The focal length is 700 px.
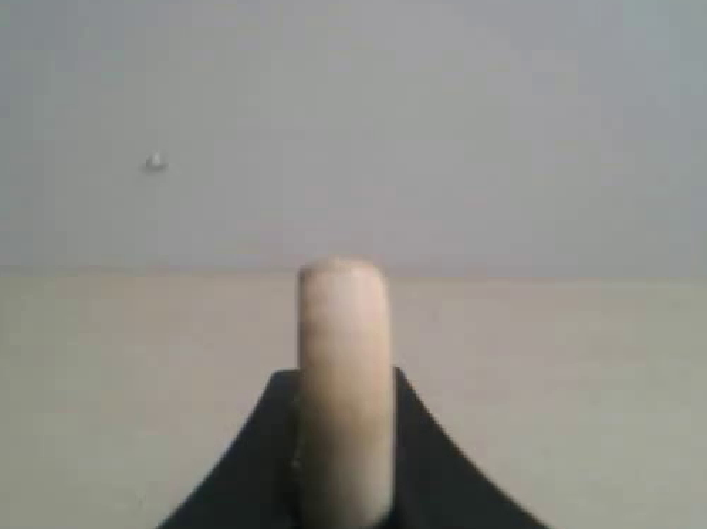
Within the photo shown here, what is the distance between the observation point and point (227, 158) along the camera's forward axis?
0.672 meters

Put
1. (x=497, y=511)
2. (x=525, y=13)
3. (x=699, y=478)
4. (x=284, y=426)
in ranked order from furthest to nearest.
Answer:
(x=525, y=13) > (x=699, y=478) > (x=284, y=426) > (x=497, y=511)

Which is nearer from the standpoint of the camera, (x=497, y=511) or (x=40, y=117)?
(x=497, y=511)

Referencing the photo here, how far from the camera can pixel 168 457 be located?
531mm

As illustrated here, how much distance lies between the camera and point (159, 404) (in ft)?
1.906

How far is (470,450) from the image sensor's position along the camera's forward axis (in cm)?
50.3

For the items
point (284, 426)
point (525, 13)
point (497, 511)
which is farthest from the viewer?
point (525, 13)

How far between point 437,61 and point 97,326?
1.351ft

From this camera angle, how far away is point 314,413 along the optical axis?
80mm

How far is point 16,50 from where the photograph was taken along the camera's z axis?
2.147 ft

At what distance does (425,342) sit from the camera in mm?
607

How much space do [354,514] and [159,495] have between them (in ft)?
1.515

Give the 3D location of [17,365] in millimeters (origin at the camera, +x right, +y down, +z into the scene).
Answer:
(-313, 94, 652)

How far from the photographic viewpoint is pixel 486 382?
1.832 feet

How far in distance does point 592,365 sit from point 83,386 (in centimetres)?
42.7

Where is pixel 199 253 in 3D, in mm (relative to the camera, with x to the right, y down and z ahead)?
(-166, -12, 748)

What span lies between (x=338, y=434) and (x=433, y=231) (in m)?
0.598

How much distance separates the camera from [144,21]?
60.9 cm

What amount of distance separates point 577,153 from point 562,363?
176 millimetres

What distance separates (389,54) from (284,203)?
0.609 feet

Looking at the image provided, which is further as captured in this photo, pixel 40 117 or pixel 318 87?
pixel 40 117

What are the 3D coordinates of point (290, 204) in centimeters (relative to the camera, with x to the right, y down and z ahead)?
(-6.3, -5.9, 68.7)

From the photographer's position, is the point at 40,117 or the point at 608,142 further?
the point at 40,117
